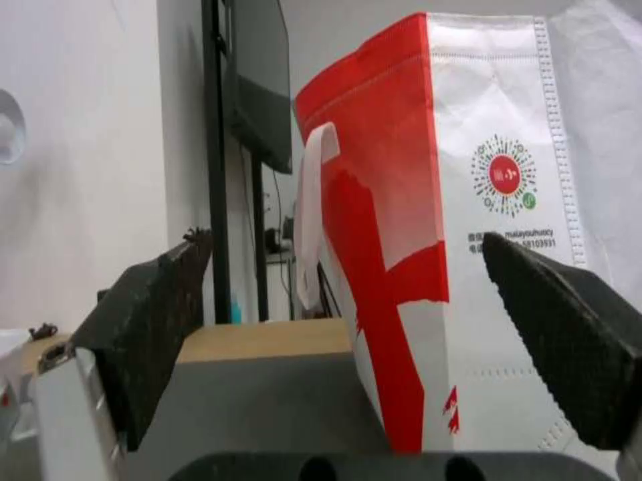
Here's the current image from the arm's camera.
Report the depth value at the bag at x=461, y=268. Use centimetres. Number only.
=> 22.0
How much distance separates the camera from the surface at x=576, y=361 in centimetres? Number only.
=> 8.2
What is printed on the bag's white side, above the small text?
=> A round code with a red centre is printed above the small text.
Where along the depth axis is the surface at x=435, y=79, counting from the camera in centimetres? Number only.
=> 23.6
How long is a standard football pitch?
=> About 105 metres.
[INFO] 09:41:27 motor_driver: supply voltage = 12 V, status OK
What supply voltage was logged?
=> The logged supply voltage was 12 V.
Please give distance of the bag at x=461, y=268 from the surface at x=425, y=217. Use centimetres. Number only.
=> 3.5
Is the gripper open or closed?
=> The gripper is open, with its two fingers wide apart.
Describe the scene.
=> A red and white bag stands between two dark gripper fingers, close to the camera. Behind it are a light wooden surface with a grey front, a dark screen on a black stand, and pale walls.
